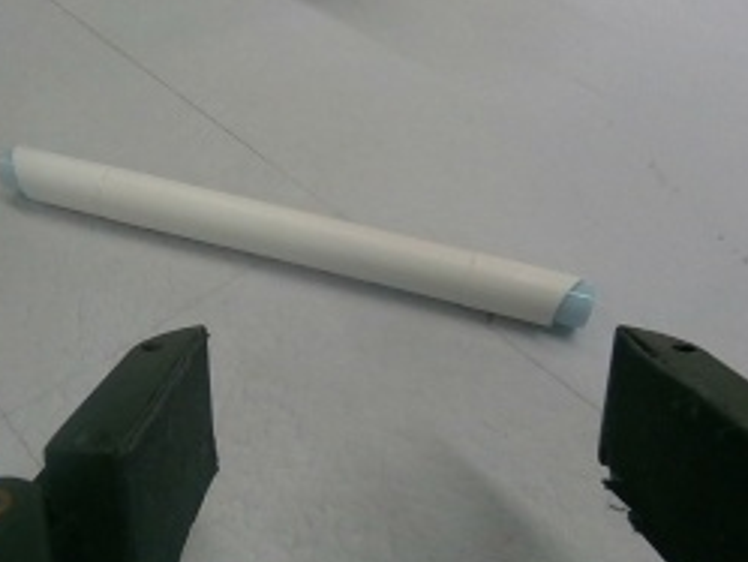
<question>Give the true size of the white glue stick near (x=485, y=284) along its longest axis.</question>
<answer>Approximately 14.5 centimetres.</answer>
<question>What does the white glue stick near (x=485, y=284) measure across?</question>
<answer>Approximately 1.2 centimetres.</answer>
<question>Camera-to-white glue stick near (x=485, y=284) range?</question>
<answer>Approximately 14.8 centimetres.</answer>
